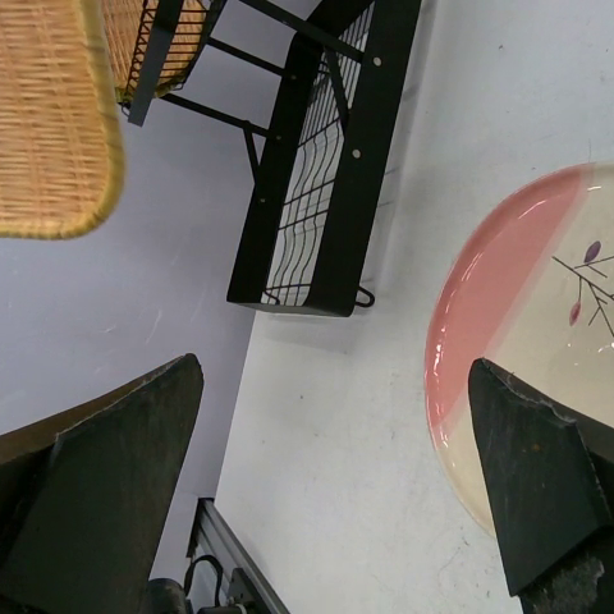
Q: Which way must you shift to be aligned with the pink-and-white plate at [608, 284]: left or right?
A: For the pink-and-white plate at [608, 284], it's right.
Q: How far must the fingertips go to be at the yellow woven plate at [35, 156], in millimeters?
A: Around 259 millimeters to the yellow woven plate at [35, 156].
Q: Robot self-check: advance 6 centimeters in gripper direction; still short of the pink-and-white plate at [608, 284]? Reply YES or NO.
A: YES
